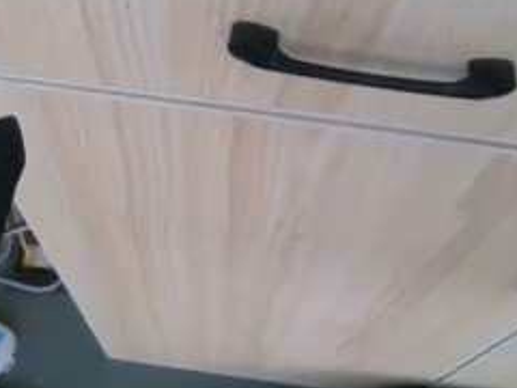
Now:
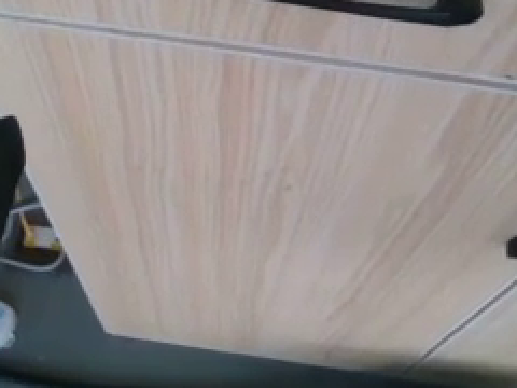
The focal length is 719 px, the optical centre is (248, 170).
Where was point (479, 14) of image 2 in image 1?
[512, 87]
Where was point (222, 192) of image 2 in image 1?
[230, 239]
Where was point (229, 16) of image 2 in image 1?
[240, 81]
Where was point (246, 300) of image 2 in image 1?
[253, 332]
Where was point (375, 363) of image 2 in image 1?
[384, 387]
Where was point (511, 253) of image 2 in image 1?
out of view
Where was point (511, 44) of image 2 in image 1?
out of view
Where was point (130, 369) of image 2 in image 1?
out of view
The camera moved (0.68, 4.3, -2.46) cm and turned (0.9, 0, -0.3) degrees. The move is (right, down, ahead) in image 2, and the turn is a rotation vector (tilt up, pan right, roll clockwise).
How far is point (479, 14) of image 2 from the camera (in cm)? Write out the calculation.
Same point in image 1: (512, 87)
Lens distortion: small
Corrected for the turn = (512, 87) rotated by (-0.9, 0, 0.3) degrees = (512, 100)
Shift in y = 100 − 14 = 86 px
Pixels from centre = 100 − 170 = -70 px
Depth = (focal length × move down − pixels from centre × move ahead) ÷ shift = (719 × 4.3 − (-70) × (-2.46)) ÷ 86 = (3091.7 − 172.2) ÷ 86 = 2919.5 ÷ 86 = 33.9 cm
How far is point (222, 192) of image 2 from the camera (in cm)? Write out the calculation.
Same point in image 1: (230, 239)
Lens distortion: small
Corrected for the turn = (230, 239) rotated by (-0.9, 0, 0.3) degrees = (230, 250)
Shift in y = 250 − 192 = 58 px
Pixels from centre = 250 − 170 = 80 px
Depth = (focal length × move down − pixels from centre × move ahead) ÷ shift = (719 × 4.3 − 80 × (-2.46)) ÷ 58 = (3091.7 − (-196.8)) ÷ 58 = 3288.5 ÷ 58 = 56.7 cm
